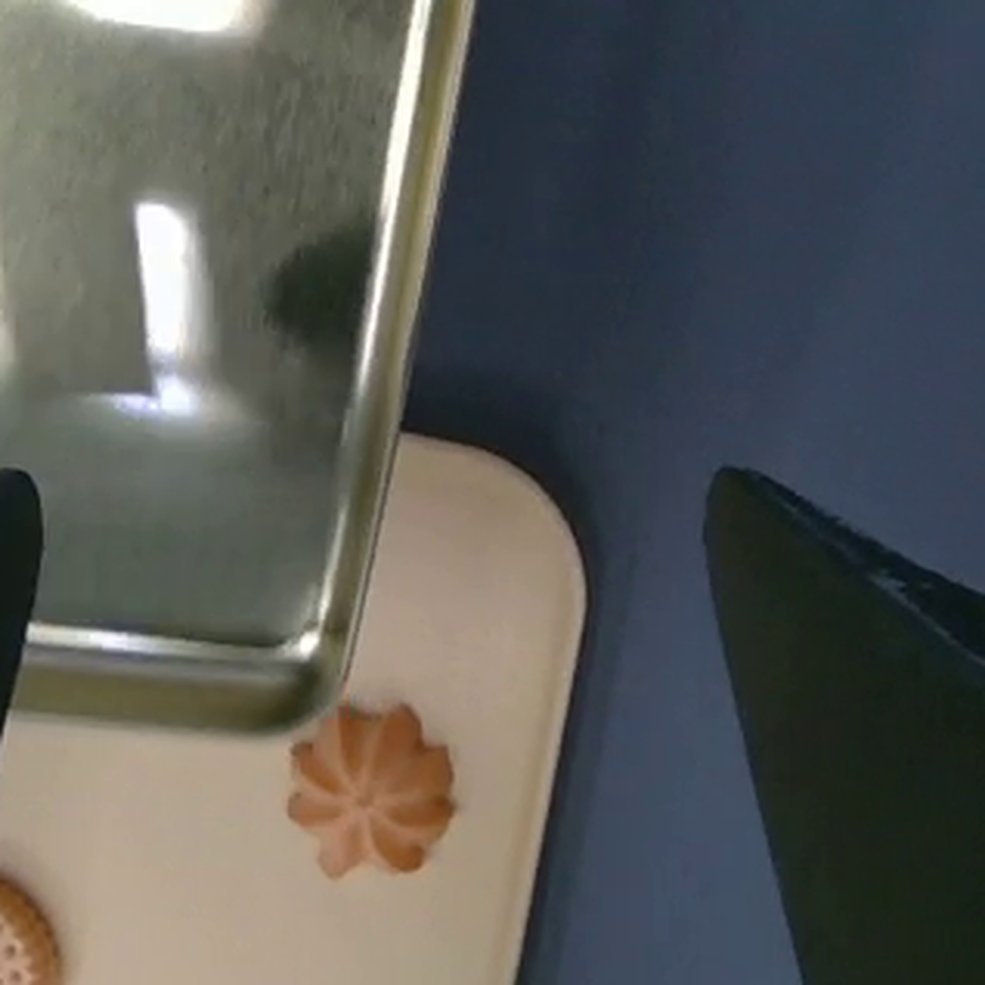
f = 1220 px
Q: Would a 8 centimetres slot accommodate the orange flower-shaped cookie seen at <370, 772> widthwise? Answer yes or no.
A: yes
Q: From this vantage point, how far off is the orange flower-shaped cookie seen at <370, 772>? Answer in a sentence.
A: The estimated depth of the orange flower-shaped cookie seen at <370, 772> from the camera is 29.6 centimetres.
